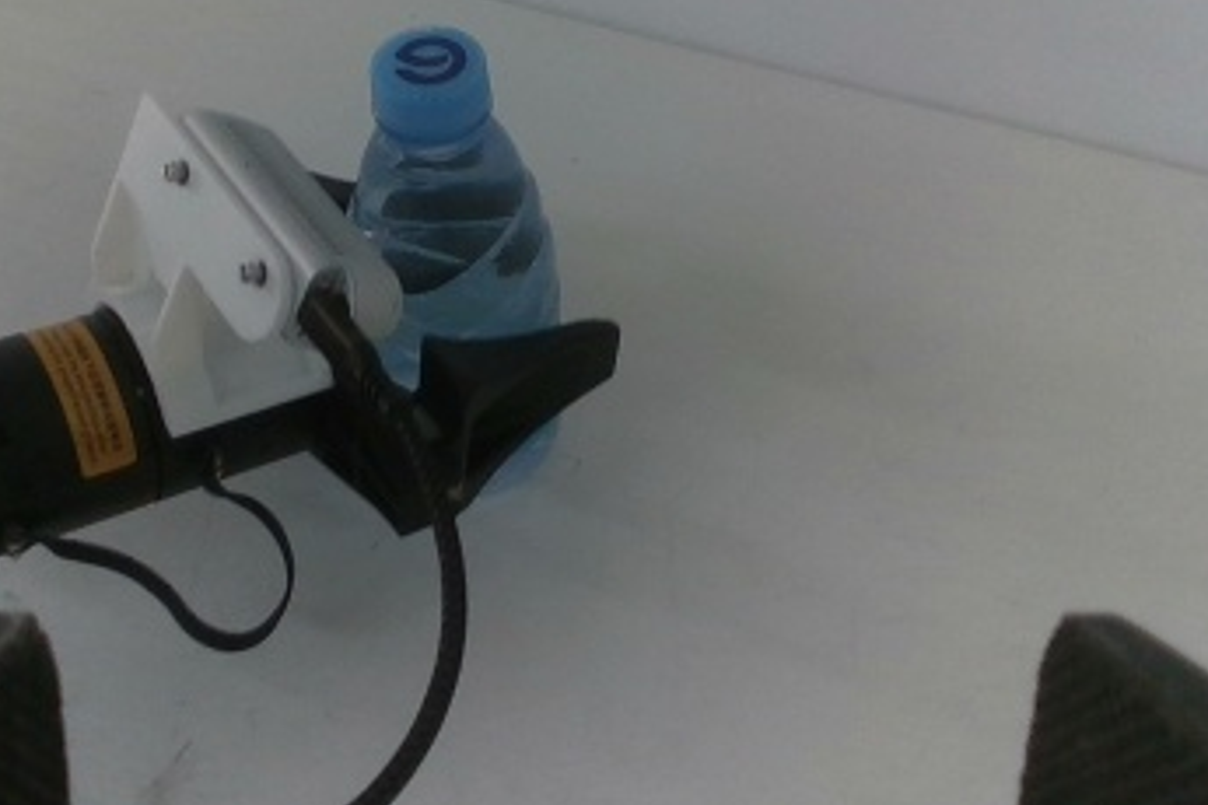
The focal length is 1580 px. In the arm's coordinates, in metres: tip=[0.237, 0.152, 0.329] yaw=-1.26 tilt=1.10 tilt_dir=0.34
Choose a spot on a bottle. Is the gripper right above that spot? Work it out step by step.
Bottle: at (456, 208)
Going straight down, the gripper lands: below the image
Error right in the image ≈ -0.018 m
Error up in the image ≈ 0.252 m
Image right, in the arm's axes = (cos(yaw), sin(yaw)) = (cos(-1.26), sin(-1.26)) = (0.306, -0.952)
Image up, in the arm's axes = (-sin(yaw), cos(yaw)) = (0.952, 0.306)
Move = error right · image right + error up · image up = -0.018 · (0.306, -0.952) + 0.252 · (0.952, 0.306) = (0.234, 0.094) m
Goal = tip + move = (0.237, 0.152) + (0.234, 0.094) = (0.471, 0.246) m
Distance to move = √(0.234² + 0.094²) = 0.252 m
Lined up (within 0.02 m)? 0.252 ≥ 0.02, so no
